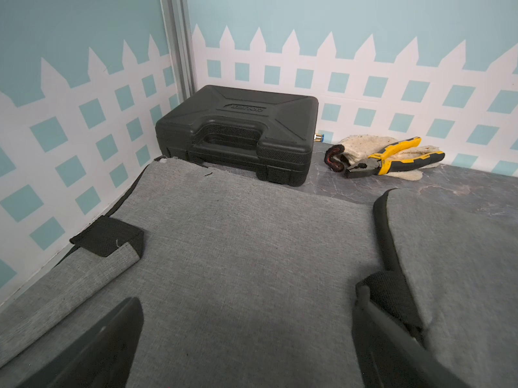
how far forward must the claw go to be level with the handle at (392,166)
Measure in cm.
24.6 cm
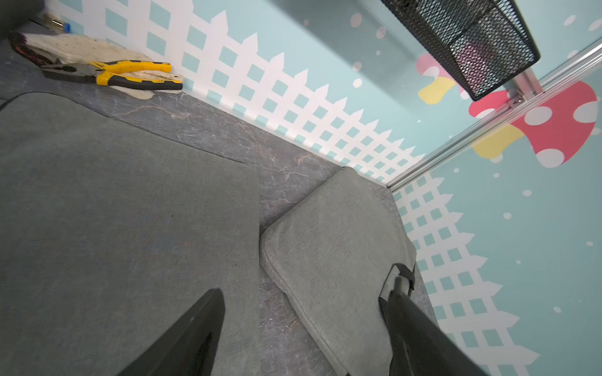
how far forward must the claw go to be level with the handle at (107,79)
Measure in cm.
30.9 cm
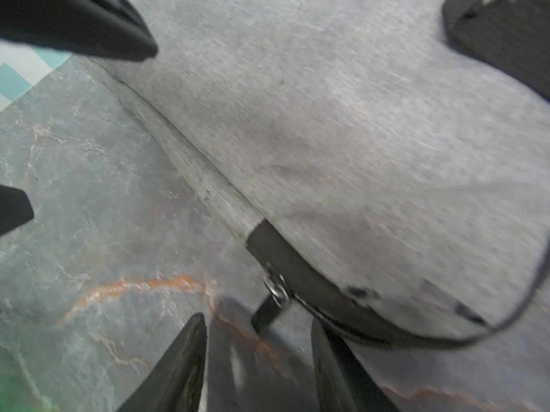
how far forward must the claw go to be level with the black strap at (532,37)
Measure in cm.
4.3 cm
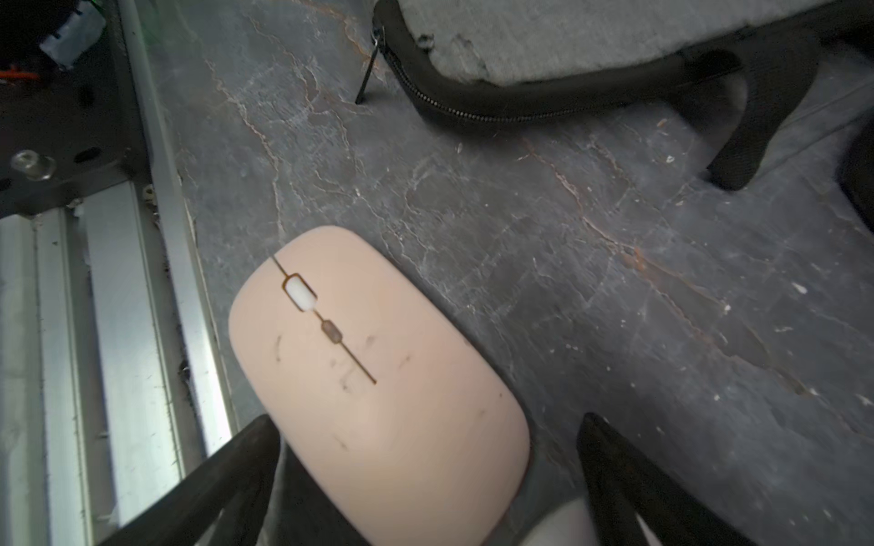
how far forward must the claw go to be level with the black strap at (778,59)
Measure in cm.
7.6 cm
